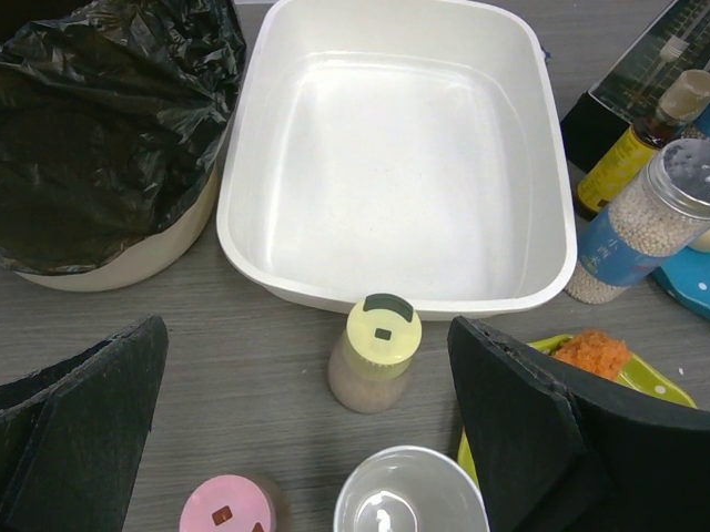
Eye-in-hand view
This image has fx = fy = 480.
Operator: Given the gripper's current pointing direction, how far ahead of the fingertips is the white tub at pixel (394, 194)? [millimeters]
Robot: ~275 mm.
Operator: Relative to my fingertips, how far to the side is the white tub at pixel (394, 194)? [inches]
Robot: Right: 2.9 in.
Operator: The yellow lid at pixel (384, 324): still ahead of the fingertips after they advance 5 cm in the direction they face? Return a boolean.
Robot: True
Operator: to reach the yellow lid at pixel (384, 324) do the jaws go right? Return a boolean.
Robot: True
